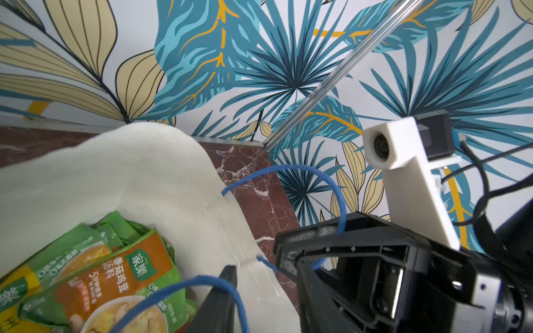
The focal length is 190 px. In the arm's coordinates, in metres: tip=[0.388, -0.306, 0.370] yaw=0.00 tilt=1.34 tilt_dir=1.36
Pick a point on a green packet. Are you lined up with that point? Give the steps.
Green packet: pixel (87, 301)
Where the gripper would land if lowered straight down: (134, 326)
Offset right in the picture ≈ -0.056 m
Offset up in the picture ≈ 0.019 m
Picture right, in the arm's axes = (cos(yaw), sin(yaw)) = (cos(0.00), sin(0.00)) = (1.000, 0.000)
Picture up, in the arm's axes = (-sin(yaw), cos(yaw)) = (0.000, 1.000)
Move = offset right × picture right + offset up × picture up = -0.056 × (1.000, 0.000) + 0.019 × (0.000, 1.000) = (-0.056, 0.019) m
Goal = tip + move = (0.388, -0.306) + (-0.056, 0.019) = (0.332, -0.287) m
Distance to move = √((-0.056)² + 0.019²) = 0.059 m
Lined up (within 0.02 m)? 0.059 ≥ 0.02, so no
